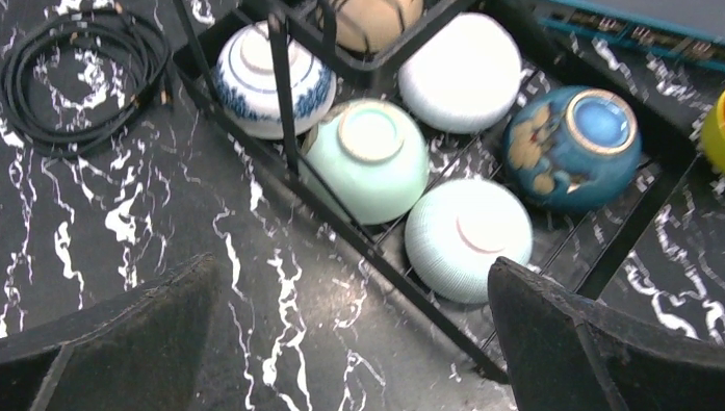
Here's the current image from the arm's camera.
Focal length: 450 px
(1) Camera-to-pixel (717, 146) range, in cm? Answer in a sentence.
Solution: Relative to the camera, pixel (717, 146) sits at a depth of 44.6 centimeters.
(2) What distance separates pixel (80, 369) from pixel (106, 280), in cm? Answer in a sentence.
Solution: The distance of pixel (80, 369) from pixel (106, 280) is about 36.9 centimeters.
(3) What's the distance to pixel (80, 369) from the camera position, in cm? Answer in a sentence.
Solution: The depth of pixel (80, 369) is 7.5 centimeters.
